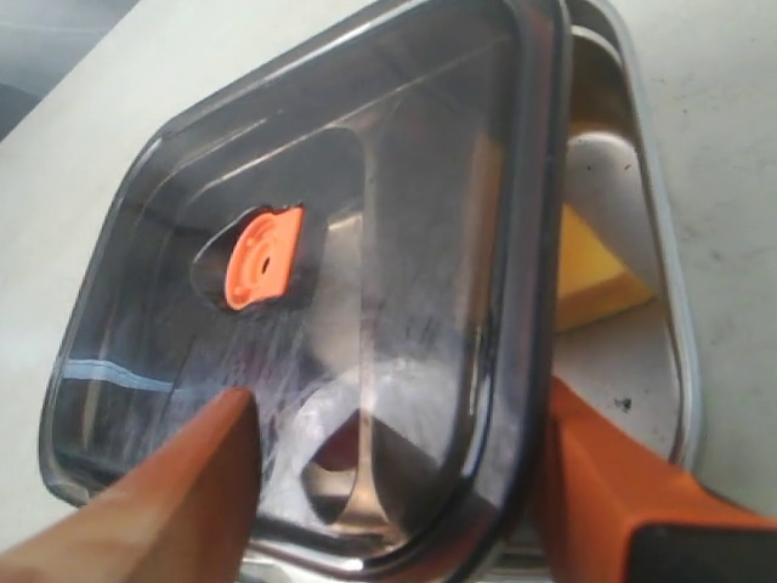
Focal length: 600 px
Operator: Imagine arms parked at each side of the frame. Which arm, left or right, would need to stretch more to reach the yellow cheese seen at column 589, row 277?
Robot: left
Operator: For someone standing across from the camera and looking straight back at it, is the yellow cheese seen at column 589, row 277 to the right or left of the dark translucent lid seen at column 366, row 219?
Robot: left
